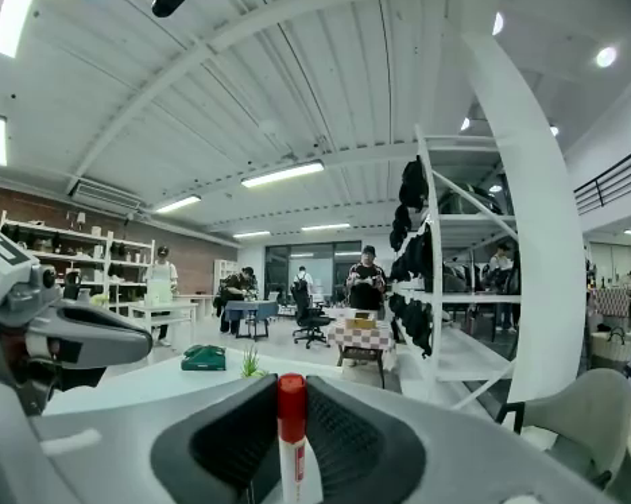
1. Along the viewing direction, how far away is the point at <123, 243>? Give it in feet. Digits only.
9.8
2. In three-dimensional space, how far apart are the point at <123, 243> and the point at <202, 318>? Give it in feet. Digits only.
8.8
3. How much distance separates the camera from the point at <202, 318>? Give it in feet. Digits only.
15.1
